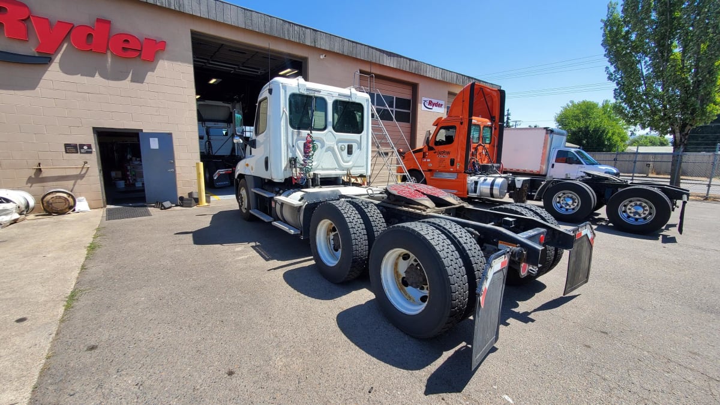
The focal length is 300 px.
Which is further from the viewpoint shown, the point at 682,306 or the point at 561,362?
the point at 682,306

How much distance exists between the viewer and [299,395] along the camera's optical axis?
2113mm

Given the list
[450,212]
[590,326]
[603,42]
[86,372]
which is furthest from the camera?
[603,42]

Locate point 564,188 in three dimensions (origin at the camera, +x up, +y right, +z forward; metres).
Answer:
(0.36, 5.38, 7.99)

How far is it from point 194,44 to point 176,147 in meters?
5.00

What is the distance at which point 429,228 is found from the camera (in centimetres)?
277

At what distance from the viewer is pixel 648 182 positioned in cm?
775

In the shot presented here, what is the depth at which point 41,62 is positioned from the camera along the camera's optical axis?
7.61 meters

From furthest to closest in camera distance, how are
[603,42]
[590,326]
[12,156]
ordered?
[603,42] > [12,156] > [590,326]

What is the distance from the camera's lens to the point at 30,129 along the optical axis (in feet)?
25.4

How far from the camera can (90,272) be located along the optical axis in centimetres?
421

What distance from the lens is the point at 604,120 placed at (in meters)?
45.6

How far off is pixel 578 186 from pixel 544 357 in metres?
6.78

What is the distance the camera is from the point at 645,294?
3756 mm

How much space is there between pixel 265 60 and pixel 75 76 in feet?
23.6

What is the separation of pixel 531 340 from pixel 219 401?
262 cm

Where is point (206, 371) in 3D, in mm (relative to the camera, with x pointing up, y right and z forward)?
(-1293, -1181, 2332)

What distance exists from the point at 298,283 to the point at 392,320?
1511mm

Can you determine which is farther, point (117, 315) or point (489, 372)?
point (117, 315)

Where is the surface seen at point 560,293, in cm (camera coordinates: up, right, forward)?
(-113, 248, 376)

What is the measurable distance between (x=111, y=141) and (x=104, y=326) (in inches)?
550

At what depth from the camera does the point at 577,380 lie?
2275 mm
